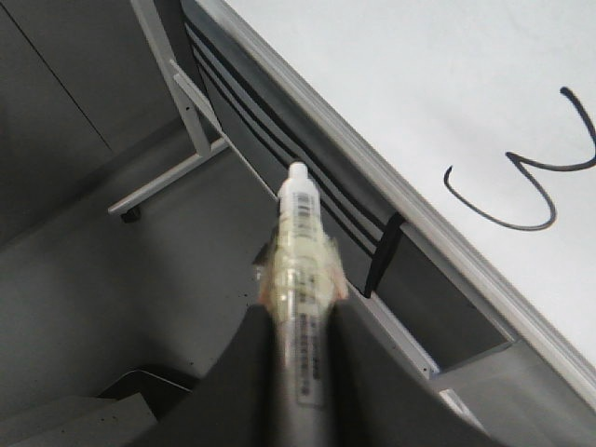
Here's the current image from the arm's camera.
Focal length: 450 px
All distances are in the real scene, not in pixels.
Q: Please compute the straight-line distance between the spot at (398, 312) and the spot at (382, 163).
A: Roughly 36.3 cm
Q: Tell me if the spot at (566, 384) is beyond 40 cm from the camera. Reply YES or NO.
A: NO
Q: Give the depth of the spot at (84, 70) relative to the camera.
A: Roughly 92.2 cm
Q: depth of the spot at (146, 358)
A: Roughly 108.9 cm
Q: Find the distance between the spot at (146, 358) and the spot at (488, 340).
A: Roughly 88.3 cm
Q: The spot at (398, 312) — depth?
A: Roughly 63.2 cm
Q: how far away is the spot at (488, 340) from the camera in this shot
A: Roughly 43.0 cm
